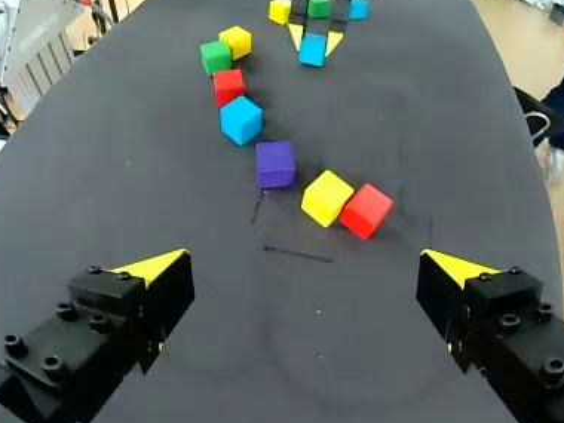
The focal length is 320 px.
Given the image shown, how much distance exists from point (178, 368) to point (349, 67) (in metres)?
0.39

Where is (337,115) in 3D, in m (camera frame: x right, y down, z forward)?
(0.061, -0.106, 0.331)

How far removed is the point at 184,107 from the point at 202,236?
6.10 inches

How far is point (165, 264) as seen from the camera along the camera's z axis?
0.10 m

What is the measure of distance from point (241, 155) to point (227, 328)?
162mm

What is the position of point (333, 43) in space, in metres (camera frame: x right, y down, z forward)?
(0.060, -0.203, 0.339)

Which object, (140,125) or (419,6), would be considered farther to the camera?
(419,6)

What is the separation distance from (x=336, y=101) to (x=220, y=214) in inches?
7.32

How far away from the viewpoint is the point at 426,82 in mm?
369

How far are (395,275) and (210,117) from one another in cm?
24.1

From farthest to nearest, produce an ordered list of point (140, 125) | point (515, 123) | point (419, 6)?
point (419, 6)
point (515, 123)
point (140, 125)

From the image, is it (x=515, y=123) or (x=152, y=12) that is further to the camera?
(x=152, y=12)

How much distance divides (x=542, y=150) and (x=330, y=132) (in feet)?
5.80

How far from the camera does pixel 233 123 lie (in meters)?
0.28

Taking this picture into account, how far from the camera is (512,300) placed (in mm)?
62

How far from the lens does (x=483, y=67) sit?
0.40 meters

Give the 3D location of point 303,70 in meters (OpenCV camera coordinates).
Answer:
(0.025, -0.175, 0.364)

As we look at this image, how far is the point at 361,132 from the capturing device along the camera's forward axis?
321 millimetres

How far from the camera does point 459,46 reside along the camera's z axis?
425 millimetres

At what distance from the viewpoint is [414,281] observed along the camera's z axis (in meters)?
0.25

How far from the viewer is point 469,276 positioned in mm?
81

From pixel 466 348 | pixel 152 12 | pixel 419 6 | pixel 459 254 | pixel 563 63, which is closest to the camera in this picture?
pixel 466 348

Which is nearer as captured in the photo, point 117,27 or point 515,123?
point 515,123
